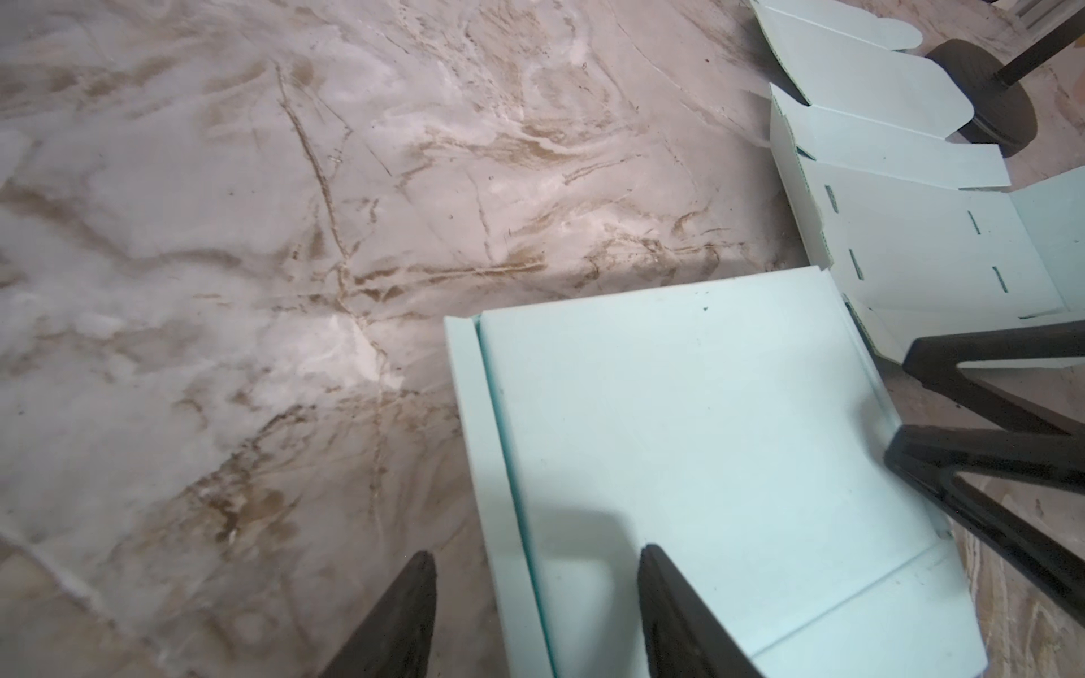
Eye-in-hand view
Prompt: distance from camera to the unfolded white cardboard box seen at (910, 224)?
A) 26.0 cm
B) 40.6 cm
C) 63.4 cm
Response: A) 26.0 cm

